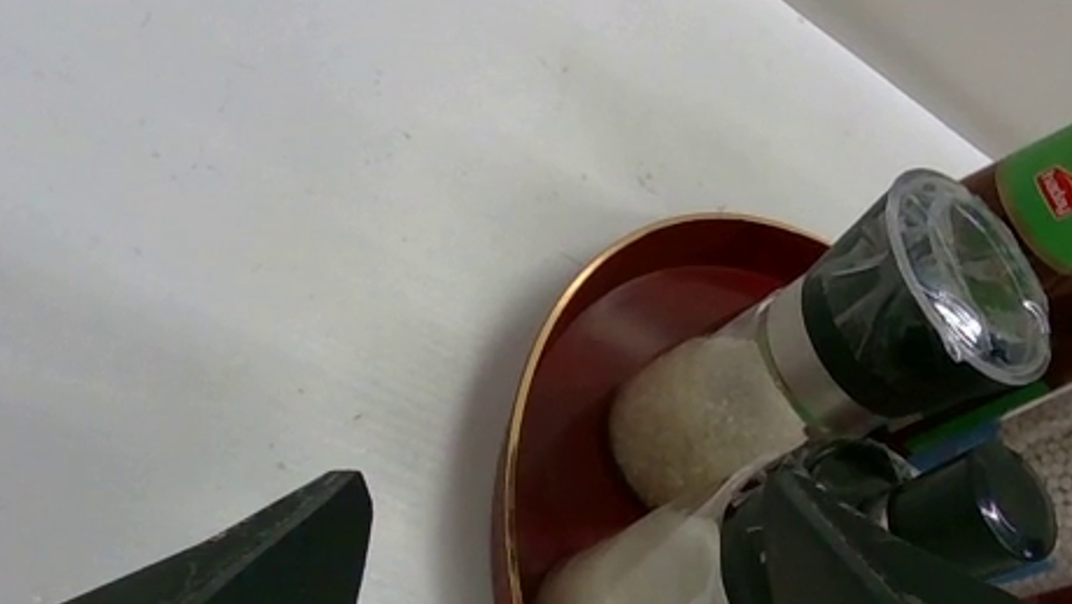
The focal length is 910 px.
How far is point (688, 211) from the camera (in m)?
0.402
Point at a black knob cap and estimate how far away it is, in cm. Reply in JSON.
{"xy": [977, 511], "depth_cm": 17.2}
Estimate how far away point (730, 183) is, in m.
0.429
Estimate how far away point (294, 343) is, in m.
0.270
